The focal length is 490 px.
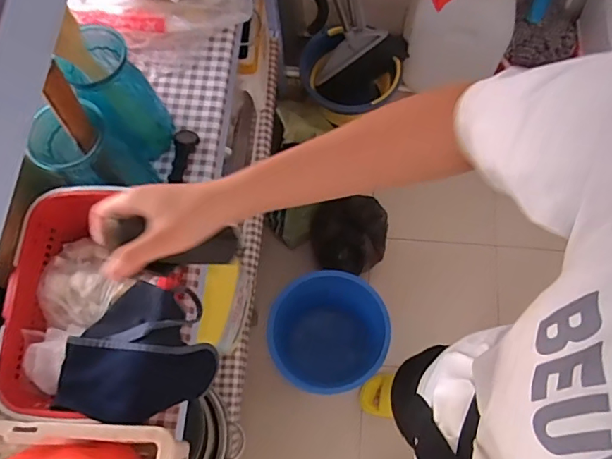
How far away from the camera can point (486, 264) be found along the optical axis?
1.509 m

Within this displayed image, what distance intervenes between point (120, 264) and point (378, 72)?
132.6 cm

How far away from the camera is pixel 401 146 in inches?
17.20

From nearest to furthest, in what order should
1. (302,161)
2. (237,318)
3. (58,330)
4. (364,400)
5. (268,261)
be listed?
1. (302,161)
2. (58,330)
3. (237,318)
4. (364,400)
5. (268,261)

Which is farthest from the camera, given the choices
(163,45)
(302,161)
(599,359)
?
(163,45)

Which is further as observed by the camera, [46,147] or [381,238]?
[381,238]

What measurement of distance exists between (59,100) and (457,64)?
125.8 centimetres

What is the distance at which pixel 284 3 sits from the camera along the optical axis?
1.575 metres

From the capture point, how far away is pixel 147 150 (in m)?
0.812

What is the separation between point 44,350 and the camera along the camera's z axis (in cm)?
61.2

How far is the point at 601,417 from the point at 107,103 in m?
0.681

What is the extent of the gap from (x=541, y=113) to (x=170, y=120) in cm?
64.0

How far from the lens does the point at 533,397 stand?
0.271 m

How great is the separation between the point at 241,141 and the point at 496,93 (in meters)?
0.906

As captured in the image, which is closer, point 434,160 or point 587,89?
point 587,89

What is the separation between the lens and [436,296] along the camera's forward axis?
1.510 m

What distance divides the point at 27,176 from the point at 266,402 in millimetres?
964

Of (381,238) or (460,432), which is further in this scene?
(381,238)

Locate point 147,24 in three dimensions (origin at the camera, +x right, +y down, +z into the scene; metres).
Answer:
(-0.265, -0.346, 0.869)

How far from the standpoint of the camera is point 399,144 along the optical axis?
1.432 feet

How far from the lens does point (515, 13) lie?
4.592 feet

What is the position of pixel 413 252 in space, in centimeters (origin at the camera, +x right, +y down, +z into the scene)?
(34.4, 7.5, 152.9)

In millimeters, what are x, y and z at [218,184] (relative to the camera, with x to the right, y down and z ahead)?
(-71, -36, 410)
